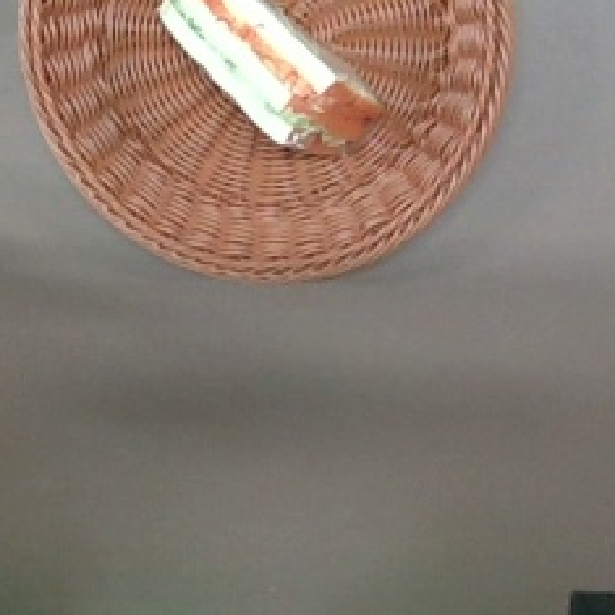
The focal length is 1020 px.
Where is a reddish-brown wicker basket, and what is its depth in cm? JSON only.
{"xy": [113, 166], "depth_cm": 64.6}
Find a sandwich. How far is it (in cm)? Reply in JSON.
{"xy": [270, 51], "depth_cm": 55.7}
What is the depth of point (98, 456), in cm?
73.7
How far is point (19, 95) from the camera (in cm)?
66.7
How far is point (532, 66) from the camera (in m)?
0.66
